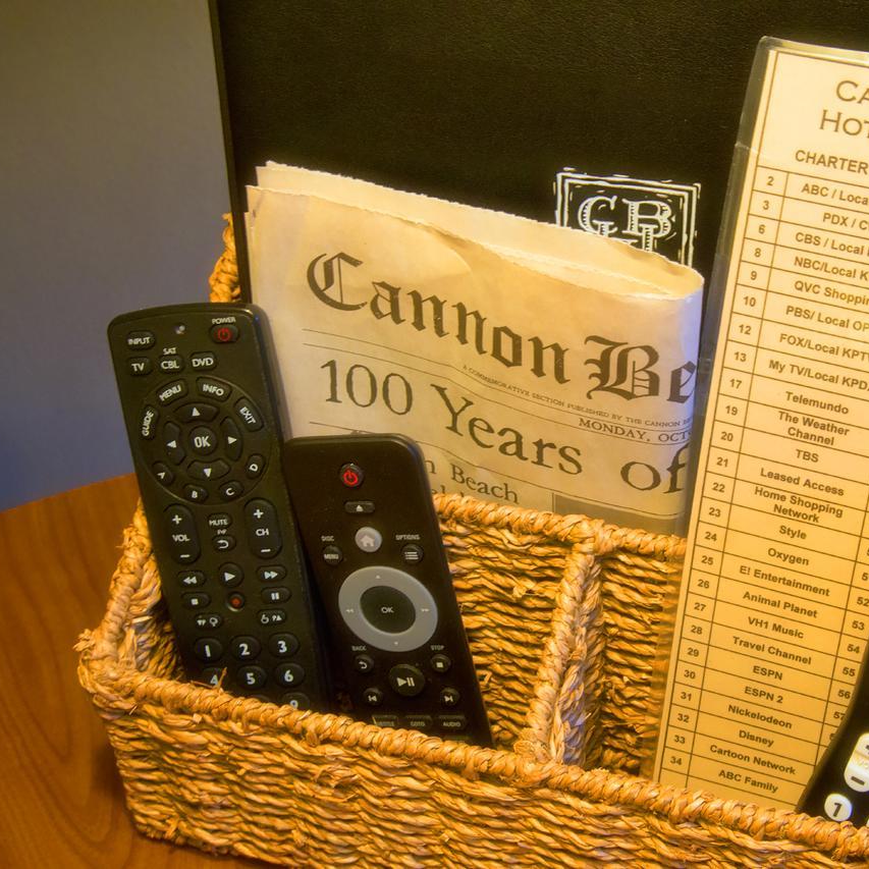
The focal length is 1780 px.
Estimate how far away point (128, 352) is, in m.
0.668
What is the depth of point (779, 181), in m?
0.620
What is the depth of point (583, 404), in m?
0.666
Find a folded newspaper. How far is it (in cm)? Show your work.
Location: (482, 343)
Opposite edges: (252, 241), (690, 433)
Apparent size = √((690 − 252)² + (433 − 241)²) = 478 px
Physical size ≈ 18.2 cm
Distance = focal length × physical size ÷ apparent size = 1780 × 18.2 ÷ 478 = 67.8 cm
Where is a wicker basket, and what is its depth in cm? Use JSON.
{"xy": [539, 716], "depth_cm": 62.5}
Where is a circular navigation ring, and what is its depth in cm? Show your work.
Location: (202, 438)
Opposite edges: (152, 389), (250, 488)
Apparent size = √((250 − 152)² + (488 − 389)²) = 139 px
Physical size ≈ 5.2 cm
Distance = focal length × physical size ÷ apparent size = 1780 × 5.2 ÷ 139 = 66.6 cm
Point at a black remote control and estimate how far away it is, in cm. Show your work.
Location: (219, 498)
Opposite edges: (171, 307), (269, 698)
Apparent size = √((269 − 171)² + (698 − 307)²) = 403 px
Physical size ≈ 15.2 cm
Distance = focal length × physical size ÷ apparent size = 1780 × 15.2 ÷ 403 = 67.1 cm
